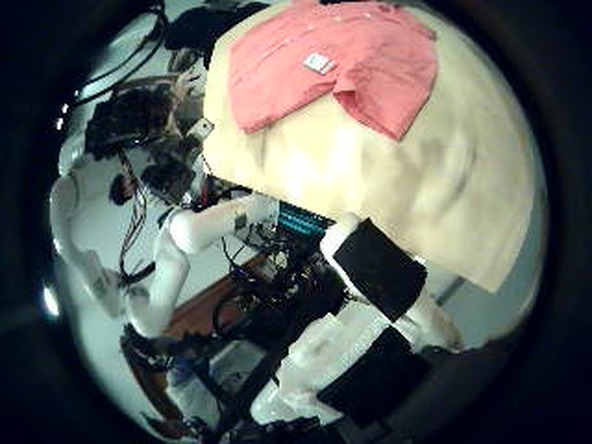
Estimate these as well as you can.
(1) How far is pixel (x=315, y=165) from where the picture was taken (cm)? A rough figure will do. Return JSON.
Solution: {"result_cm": 31}
(2) pixel (x=211, y=256) further from lens than pixel (x=254, y=124)
Return JSON.
Solution: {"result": true}
(3) Can you tell how far pixel (x=300, y=219) is from the camera (cm)? A rough figure will do. Return JSON.
Solution: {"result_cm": 45}
